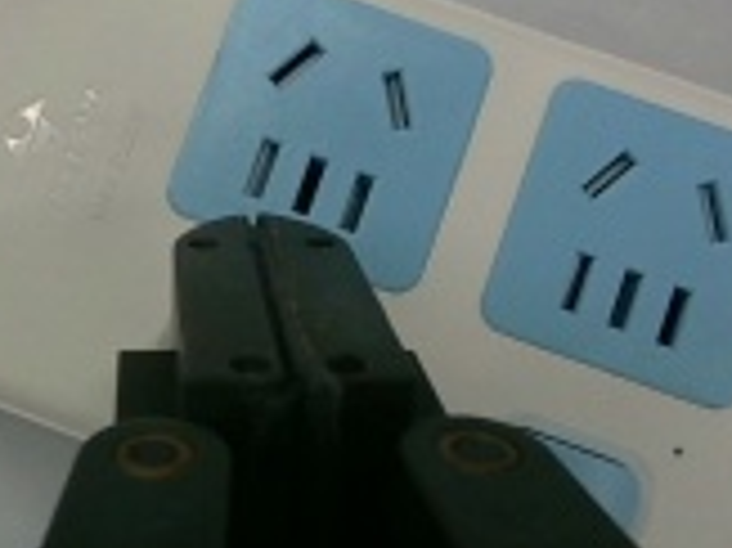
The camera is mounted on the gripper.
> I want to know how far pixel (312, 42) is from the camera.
128 mm
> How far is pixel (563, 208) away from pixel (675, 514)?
40 mm
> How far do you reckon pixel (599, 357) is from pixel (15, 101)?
82 mm
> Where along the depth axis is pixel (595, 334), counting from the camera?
131 mm
